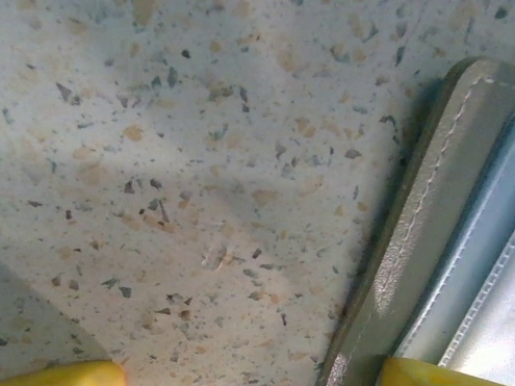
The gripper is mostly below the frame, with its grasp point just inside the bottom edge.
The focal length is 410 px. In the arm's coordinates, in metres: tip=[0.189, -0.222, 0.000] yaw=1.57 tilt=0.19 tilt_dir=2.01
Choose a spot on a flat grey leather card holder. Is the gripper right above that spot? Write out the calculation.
Flat grey leather card holder: at (427, 240)
Spot straight below the gripper: (244, 378)
Error right in the image: about 0.036 m
Error up in the image: about 0.034 m
Image right, in the arm's axes = (cos(yaw), sin(yaw)) = (cos(1.57), sin(1.57)) = (0.001, 1.000)
Image up, in the arm's axes = (-sin(yaw), cos(yaw)) = (-1.000, 0.001)
Move = error right * image right + error up * image up = 0.036 * (0.001, 1.000) + 0.034 * (-1.000, 0.001) = (-0.034, 0.036) m
New position = tip + move = (0.189, -0.222) + (-0.034, 0.036) = (0.155, -0.186) m
Distance to move = sqrt((-0.034)^2 + 0.036^2) = 0.050 m
Lined up (within 0.02 m)? 0.050 >= 0.02, so no
